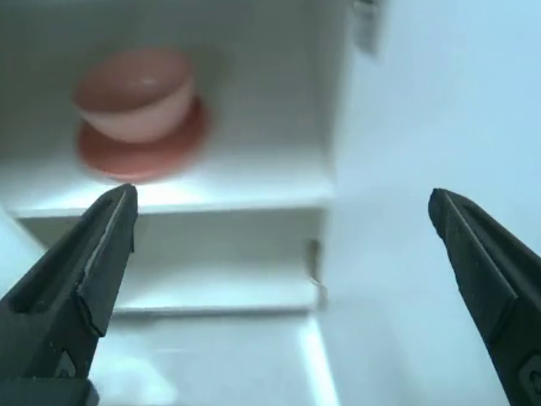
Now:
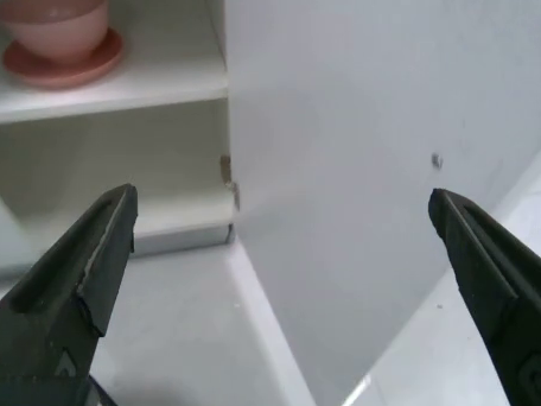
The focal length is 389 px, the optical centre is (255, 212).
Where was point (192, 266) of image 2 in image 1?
[263, 340]
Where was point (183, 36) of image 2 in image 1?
[280, 104]
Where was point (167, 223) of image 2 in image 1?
[240, 305]
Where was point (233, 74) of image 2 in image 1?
[338, 189]
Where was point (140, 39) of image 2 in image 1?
[230, 108]
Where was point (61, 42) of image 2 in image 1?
[137, 130]
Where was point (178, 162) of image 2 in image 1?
[260, 223]
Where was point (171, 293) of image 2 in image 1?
[236, 371]
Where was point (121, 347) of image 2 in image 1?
out of view
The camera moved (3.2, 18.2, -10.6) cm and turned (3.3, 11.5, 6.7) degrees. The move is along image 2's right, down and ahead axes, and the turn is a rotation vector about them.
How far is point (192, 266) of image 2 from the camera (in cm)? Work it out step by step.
In image 1: (263, 340)
Lens distortion: small
Without the rotation = (263, 340) rotated by (-3.3, -11.5, -6.7) degrees = (201, 370)
Disparity in y = 370 - 266 = 104 px
Pixels from centre = 370 - 212 = 158 px
Depth = (focal length * move down - pixels from centre * move ahead) / disparity = (389 * 18.2 - 158 * (-10.6)) / 104 = (7079.8 - (-1674.8)) / 104 = 8754.6 / 104 = 84.2 cm
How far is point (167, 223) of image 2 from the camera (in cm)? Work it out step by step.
In image 1: (240, 305)
Lens distortion: small
Without the rotation = (240, 305) rotated by (-3.3, -11.5, -6.7) degrees = (172, 338)
Disparity in y = 338 - 223 = 115 px
Pixels from centre = 338 - 212 = 126 px
Depth = (focal length * move down - pixels from centre * move ahead) / disparity = (389 * 18.2 - 126 * (-10.6)) / 115 = (7079.8 - (-1335.6)) / 115 = 8415.4 / 115 = 73.2 cm
